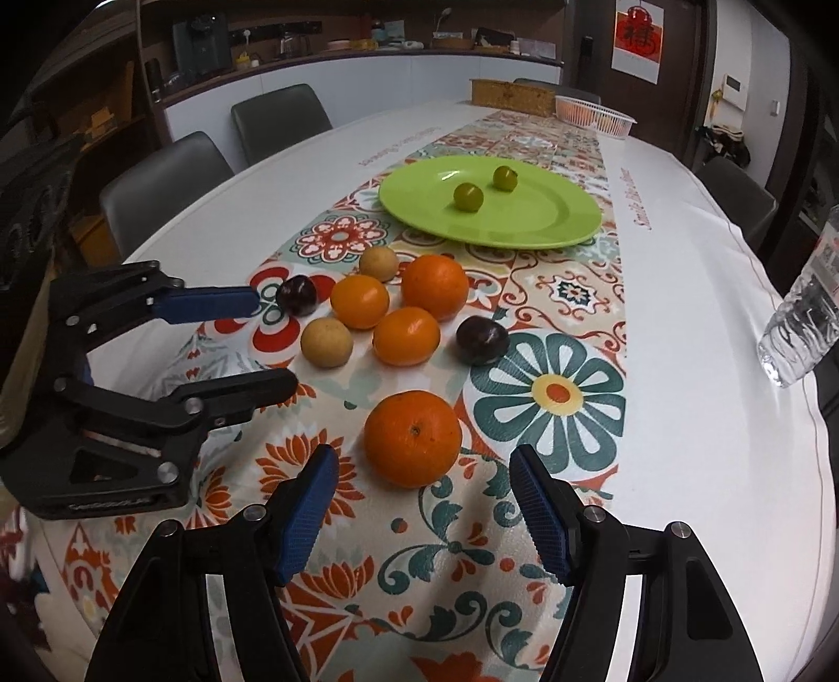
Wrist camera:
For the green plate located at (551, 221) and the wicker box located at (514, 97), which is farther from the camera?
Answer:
the wicker box
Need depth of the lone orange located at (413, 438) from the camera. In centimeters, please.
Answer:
12.0 centimeters
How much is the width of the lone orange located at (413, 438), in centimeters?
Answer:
4.0 centimeters
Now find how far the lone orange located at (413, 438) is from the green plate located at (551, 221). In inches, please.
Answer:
9.7 inches
